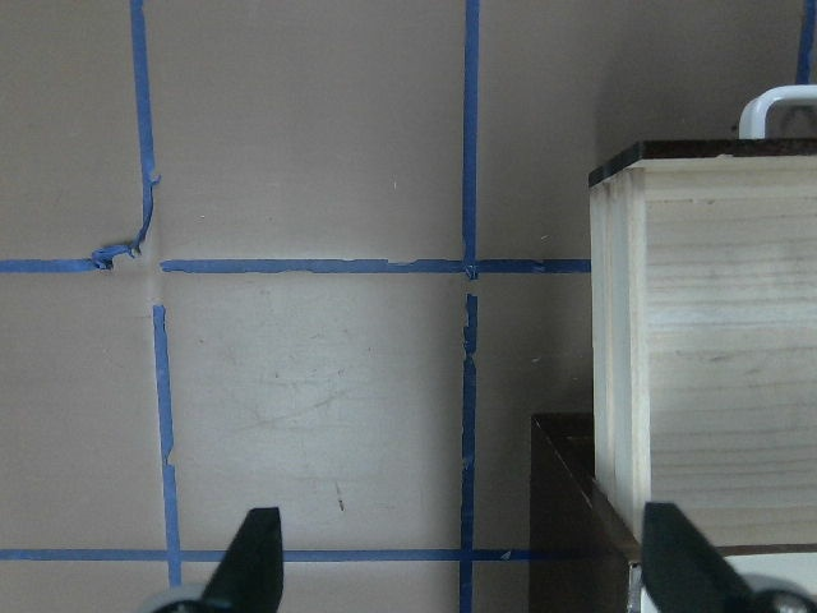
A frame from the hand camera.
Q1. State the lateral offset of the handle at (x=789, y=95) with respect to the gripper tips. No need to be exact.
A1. That's 18 cm right.

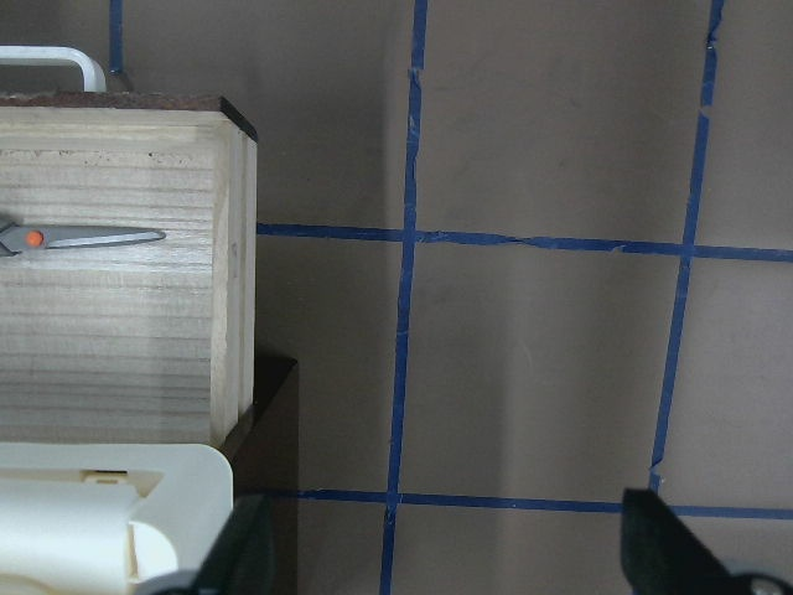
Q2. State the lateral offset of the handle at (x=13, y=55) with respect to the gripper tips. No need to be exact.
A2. That's 24 cm left.

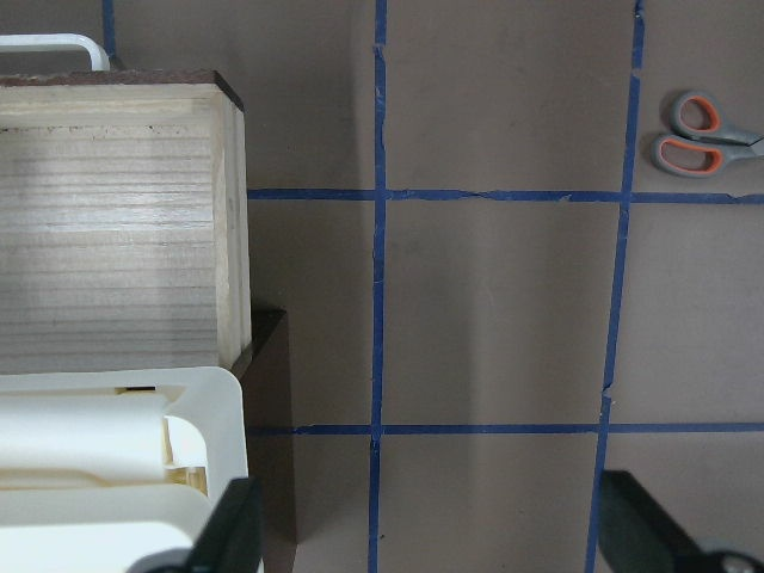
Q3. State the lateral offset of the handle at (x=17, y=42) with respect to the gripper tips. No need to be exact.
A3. That's 26 cm left.

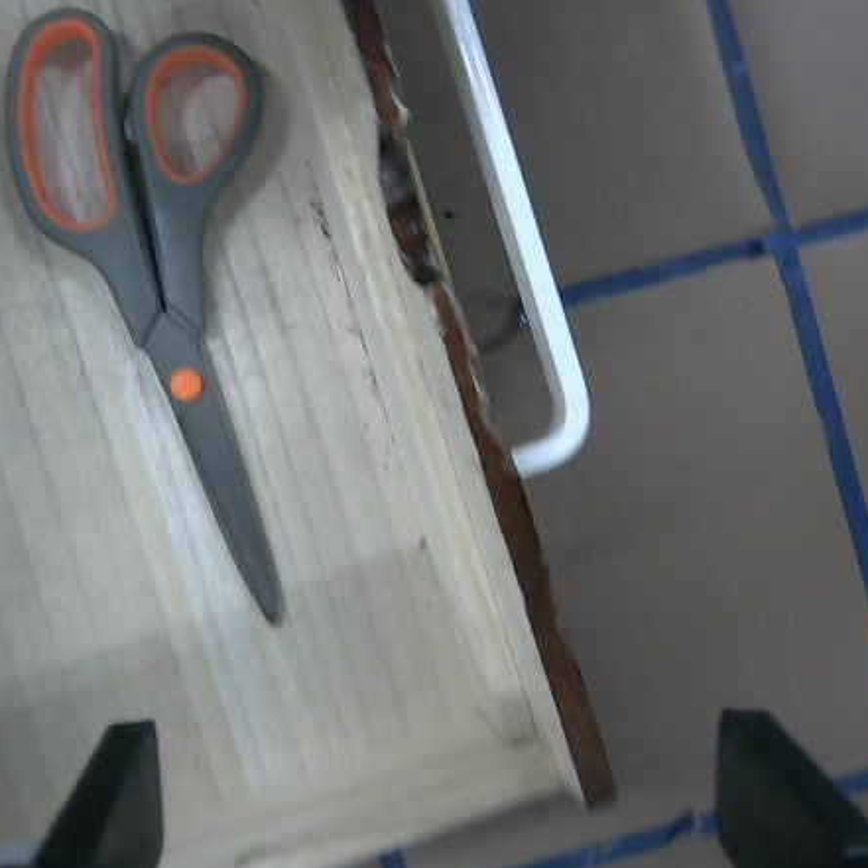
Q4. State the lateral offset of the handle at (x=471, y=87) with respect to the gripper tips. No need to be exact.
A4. That's 2 cm right.

